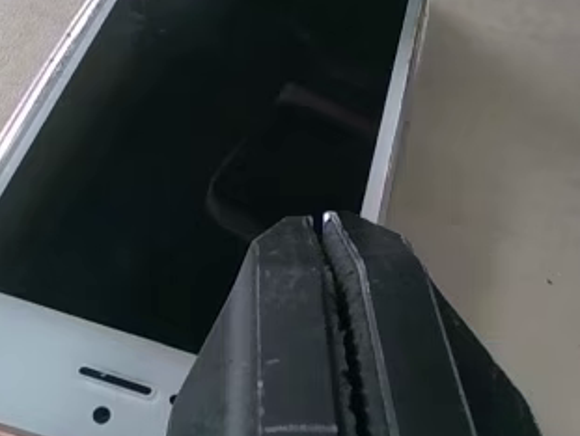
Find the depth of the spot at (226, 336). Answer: roughly 7 centimeters
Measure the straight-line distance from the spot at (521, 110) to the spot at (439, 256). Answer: roughly 4 centimeters
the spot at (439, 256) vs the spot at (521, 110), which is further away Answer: the spot at (521, 110)
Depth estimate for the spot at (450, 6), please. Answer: roughly 16 centimeters
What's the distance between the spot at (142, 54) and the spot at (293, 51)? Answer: roughly 3 centimeters
